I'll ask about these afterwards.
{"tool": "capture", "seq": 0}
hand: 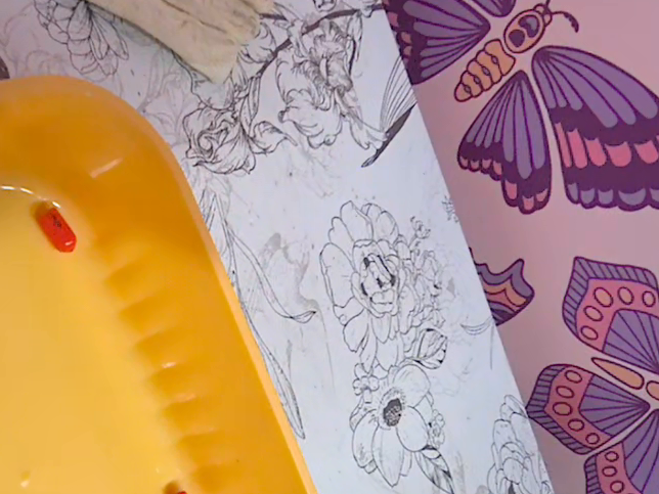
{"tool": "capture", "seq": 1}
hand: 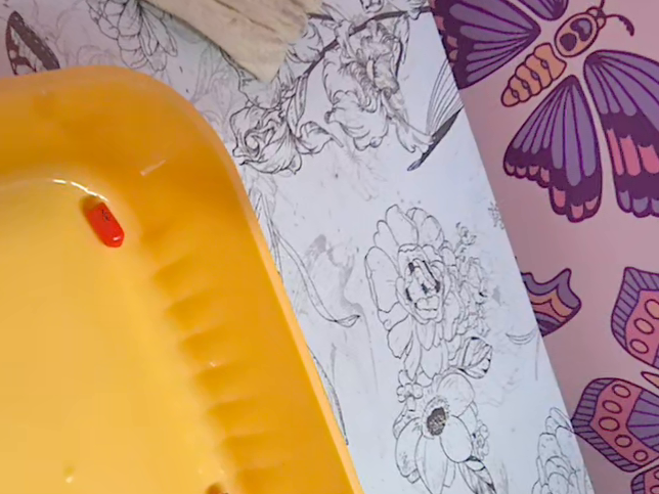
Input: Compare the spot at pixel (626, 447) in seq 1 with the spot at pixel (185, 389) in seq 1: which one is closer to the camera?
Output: spot at pixel (185, 389) in seq 1
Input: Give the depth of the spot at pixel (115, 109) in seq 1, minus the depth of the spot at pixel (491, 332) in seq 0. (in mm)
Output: -335
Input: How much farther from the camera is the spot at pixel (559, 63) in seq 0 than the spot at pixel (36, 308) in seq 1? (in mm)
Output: 321
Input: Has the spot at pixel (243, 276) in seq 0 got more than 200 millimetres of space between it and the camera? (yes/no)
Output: Yes
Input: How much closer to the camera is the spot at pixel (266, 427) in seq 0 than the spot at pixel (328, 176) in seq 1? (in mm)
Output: 140
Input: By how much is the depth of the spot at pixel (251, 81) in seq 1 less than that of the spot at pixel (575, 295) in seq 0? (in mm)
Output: 221
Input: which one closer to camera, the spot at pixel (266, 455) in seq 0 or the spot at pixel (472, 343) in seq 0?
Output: spot at pixel (266, 455) in seq 0
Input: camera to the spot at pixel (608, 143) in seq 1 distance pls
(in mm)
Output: 582
